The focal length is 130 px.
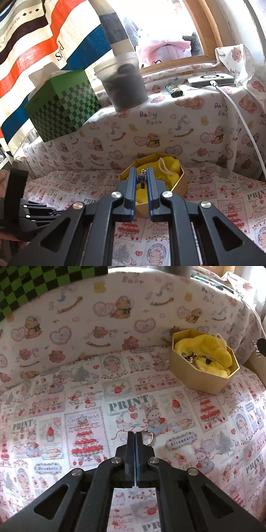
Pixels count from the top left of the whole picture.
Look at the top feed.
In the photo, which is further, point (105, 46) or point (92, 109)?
point (92, 109)

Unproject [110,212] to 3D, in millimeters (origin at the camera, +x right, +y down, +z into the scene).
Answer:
(-14, 45, 61)

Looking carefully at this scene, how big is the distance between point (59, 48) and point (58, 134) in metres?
0.254

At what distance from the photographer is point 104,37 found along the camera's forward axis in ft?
0.653

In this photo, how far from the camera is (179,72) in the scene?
262mm

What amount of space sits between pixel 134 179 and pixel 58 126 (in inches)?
9.96

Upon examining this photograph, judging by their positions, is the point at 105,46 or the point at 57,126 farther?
the point at 57,126

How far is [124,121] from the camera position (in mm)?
235

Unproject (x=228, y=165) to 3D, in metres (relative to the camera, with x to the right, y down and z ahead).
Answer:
(0.195, 0.065, 0.196)

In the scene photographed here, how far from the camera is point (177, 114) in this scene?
0.198 m

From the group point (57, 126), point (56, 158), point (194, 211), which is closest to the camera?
point (194, 211)

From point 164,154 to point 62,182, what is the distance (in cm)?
33.3

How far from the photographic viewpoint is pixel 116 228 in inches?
6.74

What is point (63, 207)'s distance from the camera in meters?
0.247

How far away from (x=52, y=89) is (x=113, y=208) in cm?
25.2

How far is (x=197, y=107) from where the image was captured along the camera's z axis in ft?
0.600

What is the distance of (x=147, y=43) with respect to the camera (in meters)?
0.315
